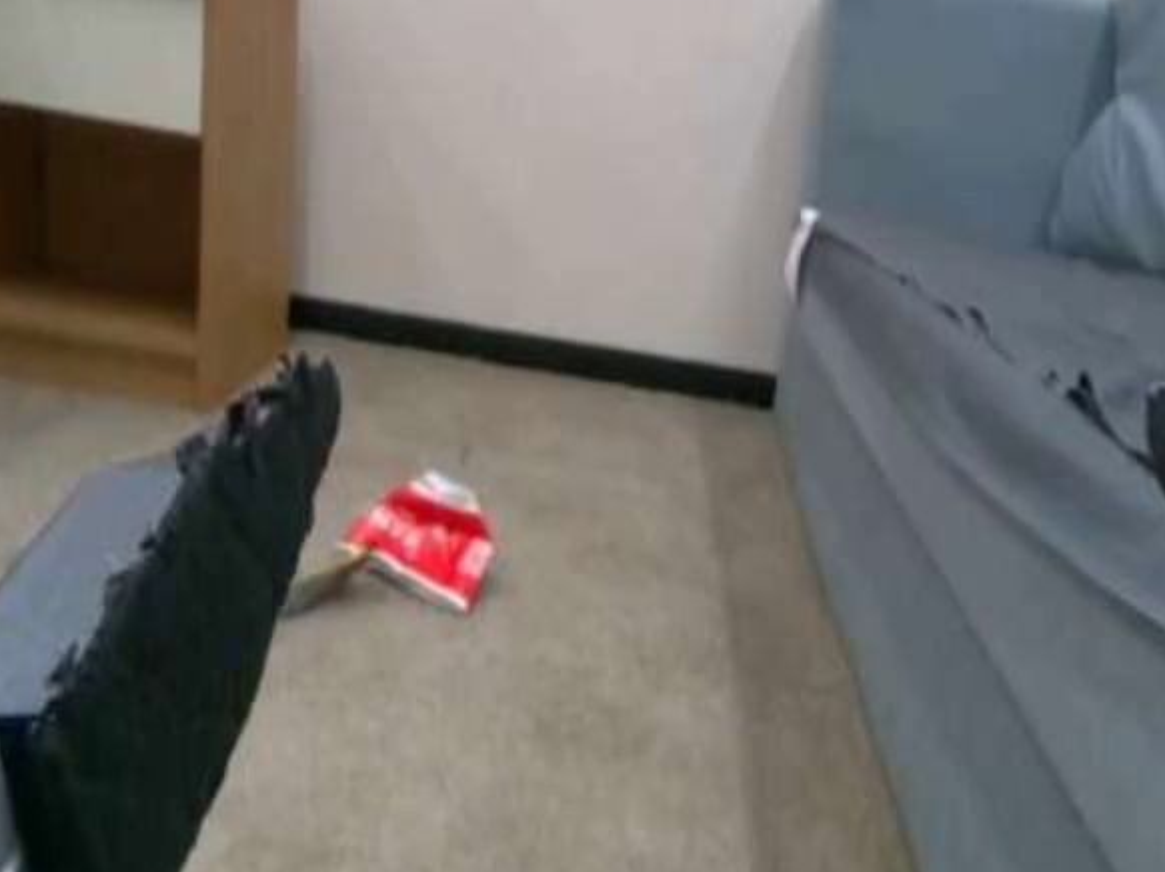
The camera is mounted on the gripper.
Give me the range from the camera to the red-and-white packet.
Around 40 inches
Along its longest axis, how long is the red-and-white packet?
Around 6 inches
